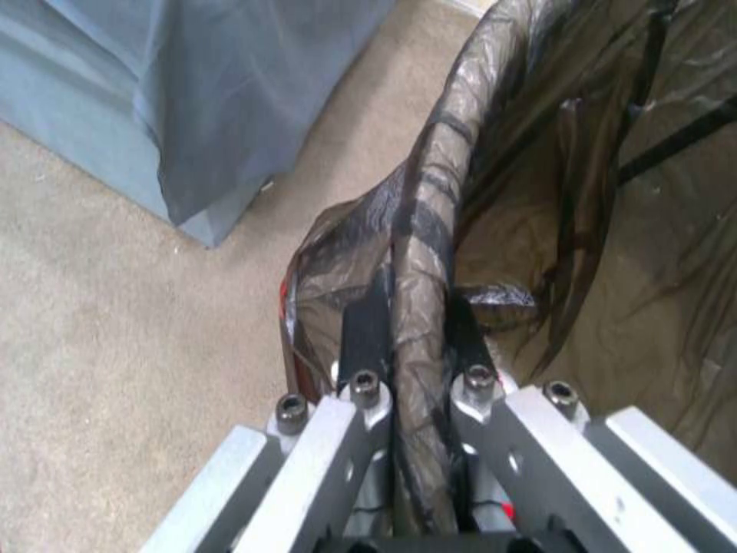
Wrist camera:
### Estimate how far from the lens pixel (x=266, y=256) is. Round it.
It's roughly 20 inches from the lens.

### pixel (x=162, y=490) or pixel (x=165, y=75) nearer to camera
Pixel (x=165, y=75) is nearer the lens.

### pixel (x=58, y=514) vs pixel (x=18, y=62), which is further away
It would be pixel (x=18, y=62).

